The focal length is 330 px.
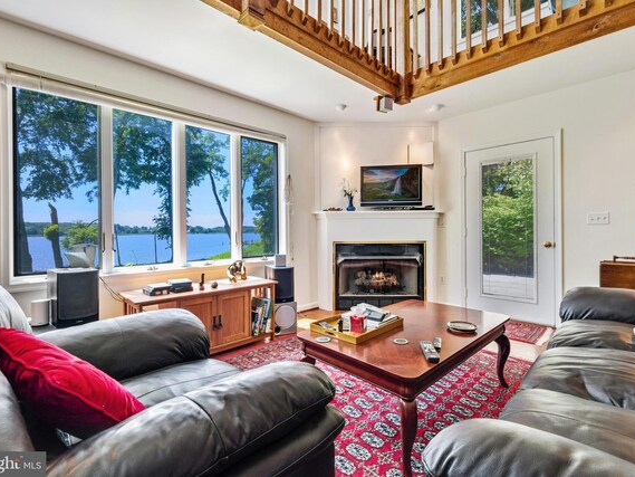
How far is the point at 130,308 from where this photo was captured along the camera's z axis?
257 cm

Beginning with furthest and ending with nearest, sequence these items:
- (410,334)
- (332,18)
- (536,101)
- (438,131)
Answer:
(438,131)
(536,101)
(332,18)
(410,334)

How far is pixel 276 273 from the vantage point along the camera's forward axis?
11.3ft

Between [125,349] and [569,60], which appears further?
[569,60]

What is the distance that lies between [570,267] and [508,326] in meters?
0.88

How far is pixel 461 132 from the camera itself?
409 centimetres

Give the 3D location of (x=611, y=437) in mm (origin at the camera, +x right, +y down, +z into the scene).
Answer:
(798, 540, 864)

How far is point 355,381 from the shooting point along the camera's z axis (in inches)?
87.8

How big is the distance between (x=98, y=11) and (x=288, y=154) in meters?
2.21

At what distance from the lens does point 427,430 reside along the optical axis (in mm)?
1667

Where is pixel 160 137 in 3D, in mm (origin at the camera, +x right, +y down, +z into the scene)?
(-1481, -948, 3117)

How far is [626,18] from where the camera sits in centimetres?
210

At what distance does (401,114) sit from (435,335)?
120 inches

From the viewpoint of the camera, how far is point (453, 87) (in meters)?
3.24

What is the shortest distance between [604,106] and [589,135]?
0.92 ft

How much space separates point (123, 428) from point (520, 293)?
4056 mm

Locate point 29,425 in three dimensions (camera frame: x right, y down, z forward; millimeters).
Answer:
(-741, 480, 860)

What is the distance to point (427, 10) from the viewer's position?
9.37 feet

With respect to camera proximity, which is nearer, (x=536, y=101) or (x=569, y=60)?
(x=569, y=60)

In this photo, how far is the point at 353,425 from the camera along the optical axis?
1741mm

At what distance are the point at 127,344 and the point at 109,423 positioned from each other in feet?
2.43

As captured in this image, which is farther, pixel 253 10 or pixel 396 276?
pixel 396 276

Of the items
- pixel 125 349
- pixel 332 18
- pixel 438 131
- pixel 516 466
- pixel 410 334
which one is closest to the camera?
pixel 516 466
